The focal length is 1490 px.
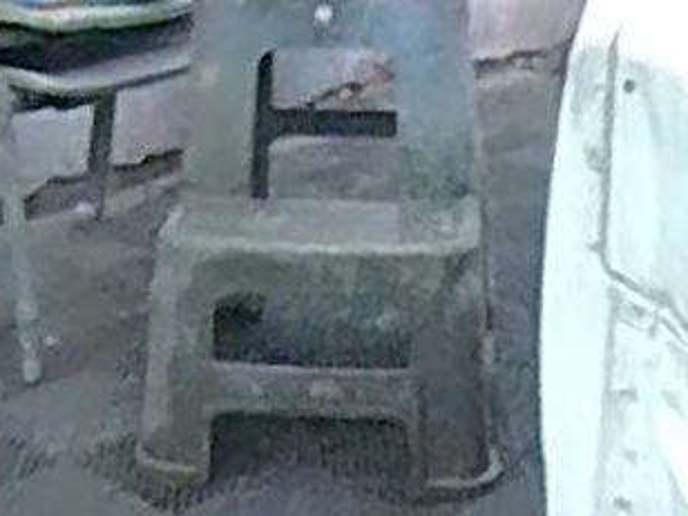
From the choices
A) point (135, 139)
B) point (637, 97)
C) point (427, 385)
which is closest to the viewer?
point (637, 97)

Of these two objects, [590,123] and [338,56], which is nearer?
[590,123]

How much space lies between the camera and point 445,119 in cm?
180.1

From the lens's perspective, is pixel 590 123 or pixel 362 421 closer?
pixel 590 123

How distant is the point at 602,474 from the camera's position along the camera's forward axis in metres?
0.62

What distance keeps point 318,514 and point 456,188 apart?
39.7cm

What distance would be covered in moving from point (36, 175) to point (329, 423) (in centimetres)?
84.7

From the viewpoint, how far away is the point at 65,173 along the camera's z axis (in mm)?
2408

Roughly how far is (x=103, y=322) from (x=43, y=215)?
0.48 meters

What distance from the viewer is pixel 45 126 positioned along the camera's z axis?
7.739 ft

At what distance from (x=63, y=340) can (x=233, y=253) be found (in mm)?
477

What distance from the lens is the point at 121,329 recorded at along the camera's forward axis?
2.03 metres

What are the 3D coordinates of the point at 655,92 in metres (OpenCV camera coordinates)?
(0.113, -0.061, 0.559)

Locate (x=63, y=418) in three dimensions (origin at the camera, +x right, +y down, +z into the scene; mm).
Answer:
(-360, 207, 1906)

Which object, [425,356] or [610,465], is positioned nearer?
[610,465]

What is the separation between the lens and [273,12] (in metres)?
1.73

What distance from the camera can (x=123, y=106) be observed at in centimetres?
240.8

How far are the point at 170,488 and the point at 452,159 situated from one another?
1.632 ft

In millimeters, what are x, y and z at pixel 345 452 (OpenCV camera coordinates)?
(0, 224, 1740)

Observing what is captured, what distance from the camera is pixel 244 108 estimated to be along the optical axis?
1767mm

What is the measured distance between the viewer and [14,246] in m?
2.16

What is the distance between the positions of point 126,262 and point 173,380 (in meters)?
0.49

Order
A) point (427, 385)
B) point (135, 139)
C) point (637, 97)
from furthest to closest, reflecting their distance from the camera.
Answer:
point (135, 139), point (427, 385), point (637, 97)
